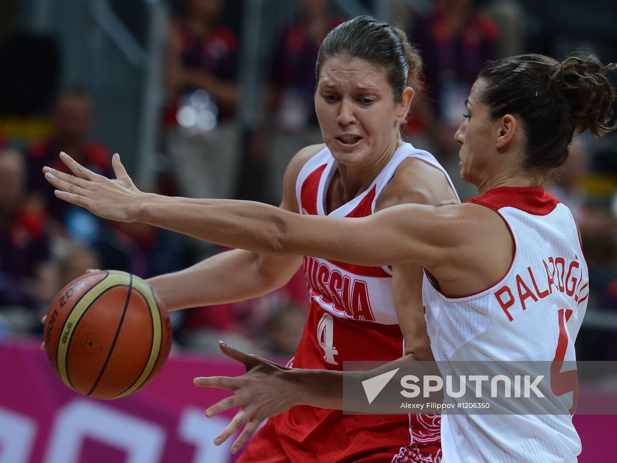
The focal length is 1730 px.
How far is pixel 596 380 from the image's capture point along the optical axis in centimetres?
1214

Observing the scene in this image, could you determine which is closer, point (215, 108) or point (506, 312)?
point (506, 312)

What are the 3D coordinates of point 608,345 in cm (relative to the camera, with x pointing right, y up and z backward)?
(219, -83, -1257)

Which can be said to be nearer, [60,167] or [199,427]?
[199,427]

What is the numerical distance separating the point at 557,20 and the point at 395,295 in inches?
691

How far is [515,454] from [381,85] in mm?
1485

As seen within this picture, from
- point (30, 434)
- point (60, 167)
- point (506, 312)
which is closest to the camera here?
point (506, 312)

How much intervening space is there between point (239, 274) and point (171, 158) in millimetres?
8484

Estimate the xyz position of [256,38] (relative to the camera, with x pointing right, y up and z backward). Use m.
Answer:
(-0.50, 1.85, -16.66)

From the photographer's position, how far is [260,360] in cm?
568

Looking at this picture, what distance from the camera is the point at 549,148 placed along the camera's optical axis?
17.1 ft

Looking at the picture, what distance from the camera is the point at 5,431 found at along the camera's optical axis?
986cm

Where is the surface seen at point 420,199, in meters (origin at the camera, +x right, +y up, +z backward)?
(0.37, 0.11, -5.66)

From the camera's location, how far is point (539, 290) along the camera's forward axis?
503 centimetres

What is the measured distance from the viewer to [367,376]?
18.5ft

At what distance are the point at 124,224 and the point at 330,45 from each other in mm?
8497

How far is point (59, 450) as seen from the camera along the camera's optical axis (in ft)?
32.2

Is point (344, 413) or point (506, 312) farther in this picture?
point (344, 413)

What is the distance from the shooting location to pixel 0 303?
38.6 ft

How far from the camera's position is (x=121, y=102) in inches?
634

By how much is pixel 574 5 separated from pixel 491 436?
18888mm

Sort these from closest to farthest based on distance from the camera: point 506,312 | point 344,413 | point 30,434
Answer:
point 506,312 → point 344,413 → point 30,434

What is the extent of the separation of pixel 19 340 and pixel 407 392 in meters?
5.38
